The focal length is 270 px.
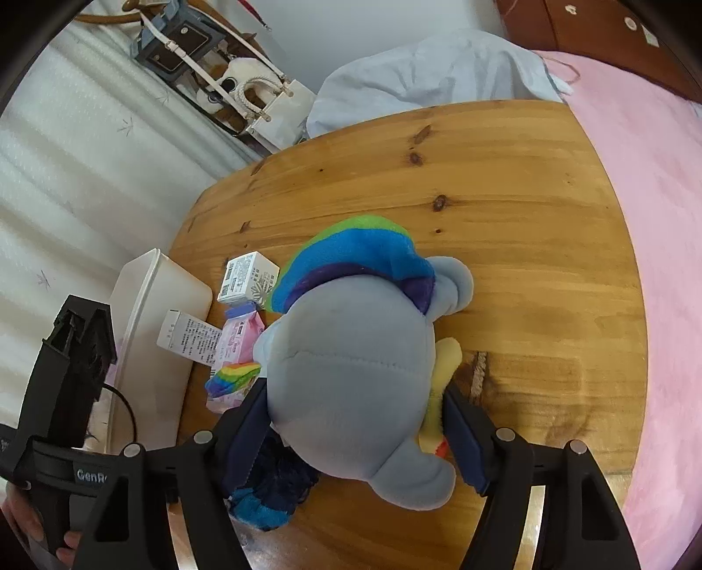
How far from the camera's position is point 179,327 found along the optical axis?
0.184m

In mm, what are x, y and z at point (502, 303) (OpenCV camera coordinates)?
(81, 1, 136)

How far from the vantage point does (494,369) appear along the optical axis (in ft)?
0.414

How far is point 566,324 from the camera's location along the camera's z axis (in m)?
0.113

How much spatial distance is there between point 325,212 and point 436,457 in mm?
214

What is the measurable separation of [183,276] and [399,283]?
236 mm

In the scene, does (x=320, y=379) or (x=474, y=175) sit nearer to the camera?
(x=320, y=379)

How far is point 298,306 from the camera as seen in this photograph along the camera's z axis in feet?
0.330

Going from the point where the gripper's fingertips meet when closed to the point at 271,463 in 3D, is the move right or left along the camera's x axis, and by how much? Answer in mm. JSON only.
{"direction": "left", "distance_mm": 48}

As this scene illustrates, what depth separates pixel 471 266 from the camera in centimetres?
15.3

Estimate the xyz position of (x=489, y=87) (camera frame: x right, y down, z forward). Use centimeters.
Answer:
(23.6, -37.9, 32.6)

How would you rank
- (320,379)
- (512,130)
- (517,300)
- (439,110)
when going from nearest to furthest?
(320,379)
(517,300)
(512,130)
(439,110)

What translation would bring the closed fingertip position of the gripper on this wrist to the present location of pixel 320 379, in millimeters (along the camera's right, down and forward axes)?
(-13, -10, -41)

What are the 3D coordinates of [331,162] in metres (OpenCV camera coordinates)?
(-0.027, -0.154, 0.271)

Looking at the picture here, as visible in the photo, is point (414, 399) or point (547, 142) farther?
point (547, 142)

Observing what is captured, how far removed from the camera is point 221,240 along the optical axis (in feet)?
1.089

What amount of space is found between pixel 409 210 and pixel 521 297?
0.103 meters

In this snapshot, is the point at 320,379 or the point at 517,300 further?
the point at 517,300

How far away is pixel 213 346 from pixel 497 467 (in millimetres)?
222

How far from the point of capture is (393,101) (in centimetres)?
44.1

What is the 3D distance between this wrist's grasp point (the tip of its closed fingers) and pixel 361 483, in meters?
0.070

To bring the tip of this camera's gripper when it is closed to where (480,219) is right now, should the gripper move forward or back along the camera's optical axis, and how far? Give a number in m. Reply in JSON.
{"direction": "forward", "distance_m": 0.032}

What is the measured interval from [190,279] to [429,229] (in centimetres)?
23.6

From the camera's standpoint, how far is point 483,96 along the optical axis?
34.5cm

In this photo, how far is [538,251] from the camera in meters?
0.135

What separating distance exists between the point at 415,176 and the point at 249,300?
0.553 ft

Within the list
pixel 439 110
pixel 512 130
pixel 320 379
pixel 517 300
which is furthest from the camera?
pixel 439 110
